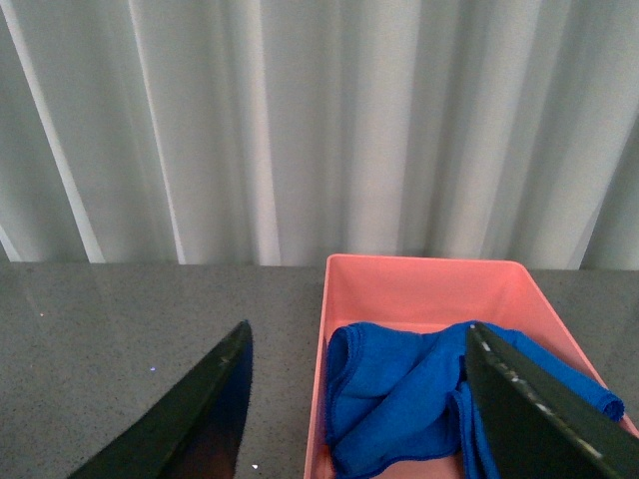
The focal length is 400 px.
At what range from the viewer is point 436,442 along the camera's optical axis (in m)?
0.384

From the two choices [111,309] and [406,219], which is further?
[406,219]

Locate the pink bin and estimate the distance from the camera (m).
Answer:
(419,280), 0.521 m

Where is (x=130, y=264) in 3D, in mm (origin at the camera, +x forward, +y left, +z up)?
(683, 327, -36)

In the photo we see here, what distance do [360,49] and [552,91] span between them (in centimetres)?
27.6

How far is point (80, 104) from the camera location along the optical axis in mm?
566

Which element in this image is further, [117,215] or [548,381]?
[117,215]

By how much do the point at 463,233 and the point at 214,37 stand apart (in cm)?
46.8

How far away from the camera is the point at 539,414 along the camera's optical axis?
0.072 meters

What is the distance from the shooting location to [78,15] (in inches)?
20.36

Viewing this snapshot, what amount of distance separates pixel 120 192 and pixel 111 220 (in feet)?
0.172

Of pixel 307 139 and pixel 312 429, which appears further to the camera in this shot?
pixel 307 139

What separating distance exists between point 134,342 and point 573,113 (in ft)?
2.229

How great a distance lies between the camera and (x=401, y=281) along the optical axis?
1.718 ft

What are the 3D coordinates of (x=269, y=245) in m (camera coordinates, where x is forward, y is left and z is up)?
(0.674, 0.086, -0.003)

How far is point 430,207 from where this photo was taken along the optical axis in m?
0.651

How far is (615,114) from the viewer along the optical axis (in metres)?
0.530

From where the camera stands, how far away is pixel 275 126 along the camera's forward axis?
0.567 m

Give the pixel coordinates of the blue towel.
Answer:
(399, 394)
